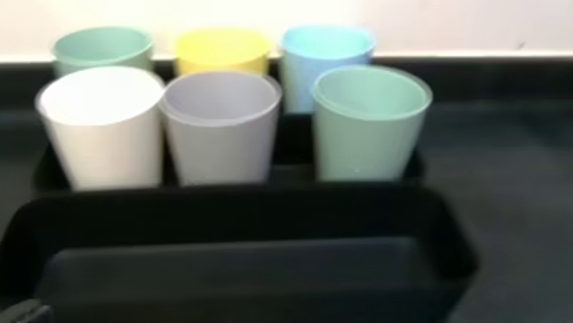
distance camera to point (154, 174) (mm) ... 342
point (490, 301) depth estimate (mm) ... 308
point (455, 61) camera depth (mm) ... 484
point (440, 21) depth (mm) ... 475
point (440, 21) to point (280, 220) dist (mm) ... 259
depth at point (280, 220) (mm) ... 333
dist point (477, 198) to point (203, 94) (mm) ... 215
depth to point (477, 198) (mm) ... 390
